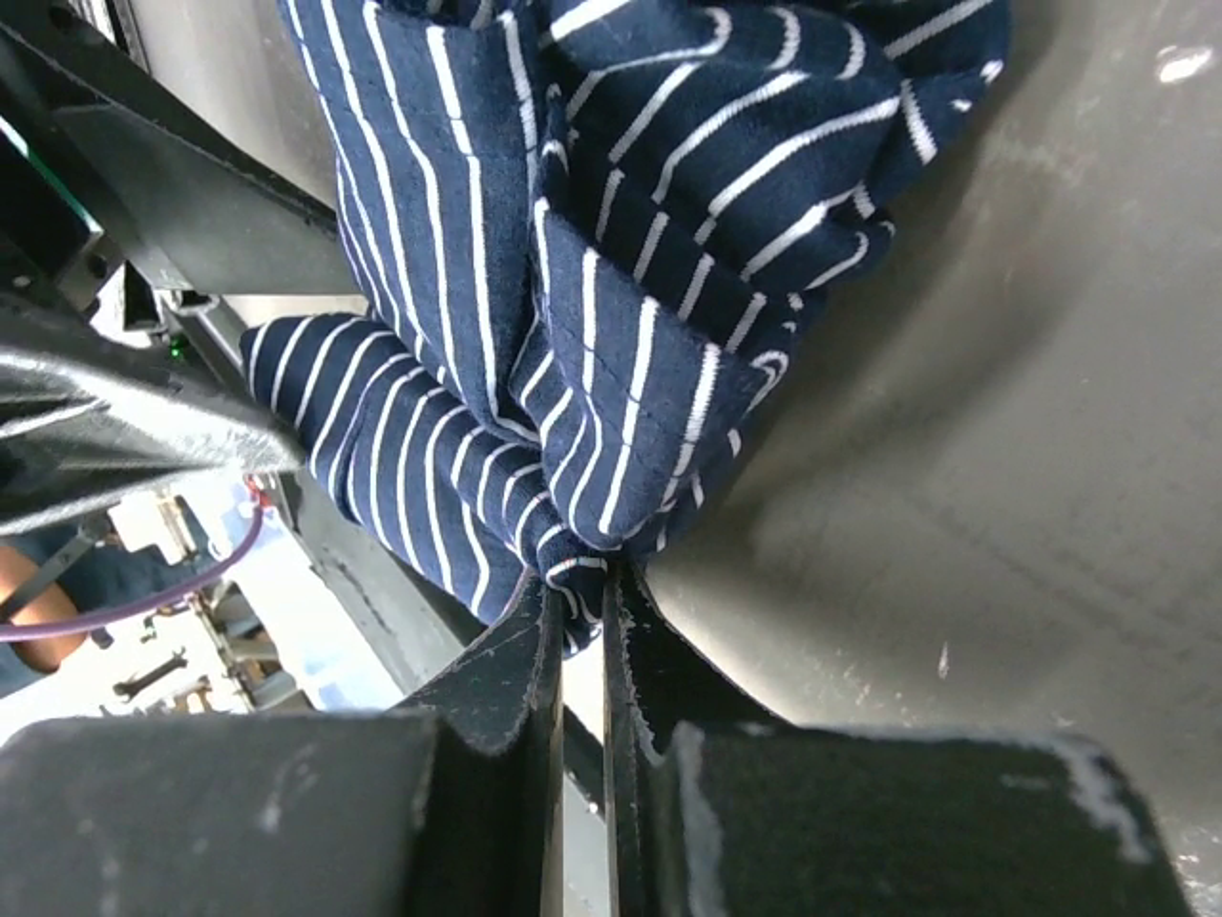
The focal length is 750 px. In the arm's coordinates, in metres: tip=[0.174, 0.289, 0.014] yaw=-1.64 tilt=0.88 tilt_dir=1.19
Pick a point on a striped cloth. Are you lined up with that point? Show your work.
Striped cloth: pixel (608, 201)
Where the gripper would land if it went straight down: (622, 548)
Offset right in the image ≈ 0.018 m
Offset up in the image ≈ 0.078 m
Image right, in the arm's axes = (cos(yaw), sin(yaw)) = (cos(-1.64), sin(-1.64)) = (-0.069, -0.998)
Image up, in the arm's axes = (-sin(yaw), cos(yaw)) = (0.998, -0.069)
Move = offset right · image right + offset up · image up = 0.018 · (-0.069, -0.998) + 0.078 · (0.998, -0.069) = (0.077, -0.023) m
Target = tip + move = (0.174, 0.289) + (0.077, -0.023) = (0.251, 0.266) m
Length of the move = √(0.077² + (-0.023)²) = 0.080 m
Lined up (within 0.02 m)? 0.080 ≥ 0.02, so no
